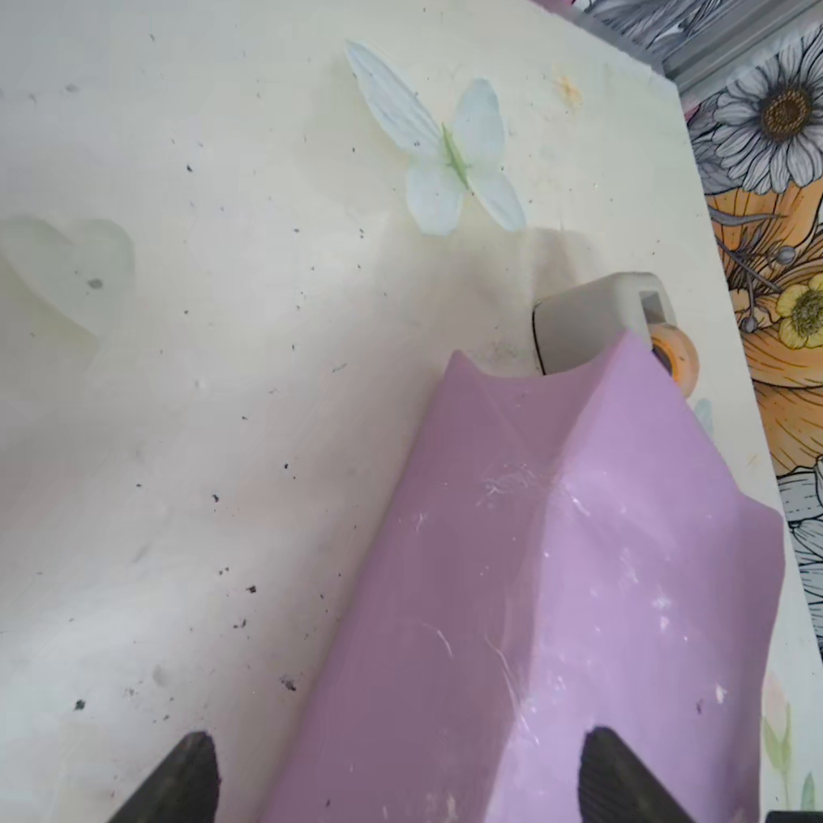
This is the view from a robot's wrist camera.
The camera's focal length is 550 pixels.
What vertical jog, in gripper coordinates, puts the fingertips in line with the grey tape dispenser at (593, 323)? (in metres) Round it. up: 0.02
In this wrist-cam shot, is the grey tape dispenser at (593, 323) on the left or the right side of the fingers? right
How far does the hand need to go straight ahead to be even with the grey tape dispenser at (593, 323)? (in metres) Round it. 0.20
